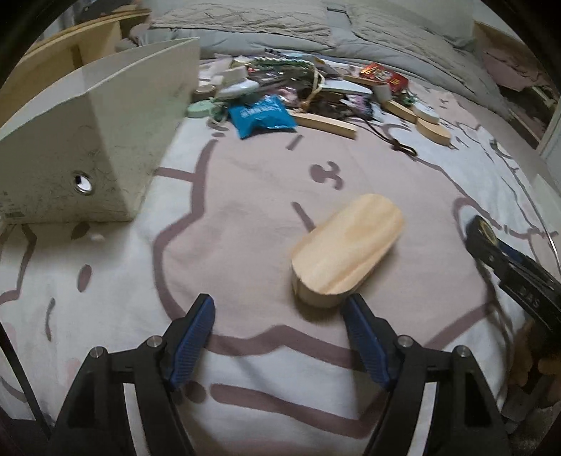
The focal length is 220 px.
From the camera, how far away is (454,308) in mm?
112

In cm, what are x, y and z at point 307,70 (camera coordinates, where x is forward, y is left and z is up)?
(22.7, -3.5, 20.3)

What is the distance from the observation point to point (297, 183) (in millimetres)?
175

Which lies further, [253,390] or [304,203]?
[304,203]

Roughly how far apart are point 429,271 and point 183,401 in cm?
17.7

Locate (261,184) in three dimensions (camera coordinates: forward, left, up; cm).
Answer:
(17.2, 1.5, 3.5)

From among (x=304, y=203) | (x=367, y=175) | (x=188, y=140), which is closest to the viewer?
(x=304, y=203)

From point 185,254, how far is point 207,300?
0.138 feet

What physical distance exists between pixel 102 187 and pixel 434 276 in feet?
0.82

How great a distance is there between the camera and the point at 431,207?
168 millimetres

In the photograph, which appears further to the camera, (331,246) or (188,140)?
(188,140)

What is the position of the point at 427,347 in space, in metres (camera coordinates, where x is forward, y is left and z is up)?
(0.098, -0.092, -0.072)

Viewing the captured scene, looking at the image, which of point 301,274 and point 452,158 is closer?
point 301,274

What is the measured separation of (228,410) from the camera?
0.257 feet

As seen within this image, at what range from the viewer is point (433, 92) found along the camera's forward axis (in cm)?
43.0

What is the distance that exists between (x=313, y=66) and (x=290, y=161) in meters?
0.16

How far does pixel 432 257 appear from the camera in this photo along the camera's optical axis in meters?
0.14

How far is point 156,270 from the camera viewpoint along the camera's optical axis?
0.400 ft

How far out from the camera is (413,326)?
107 mm

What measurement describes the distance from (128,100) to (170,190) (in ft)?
0.28

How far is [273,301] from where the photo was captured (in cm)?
11.7

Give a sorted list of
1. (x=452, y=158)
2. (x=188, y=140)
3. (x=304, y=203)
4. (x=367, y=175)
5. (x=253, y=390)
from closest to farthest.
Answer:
(x=253, y=390) → (x=304, y=203) → (x=367, y=175) → (x=188, y=140) → (x=452, y=158)

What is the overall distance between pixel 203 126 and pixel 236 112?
4.4 cm
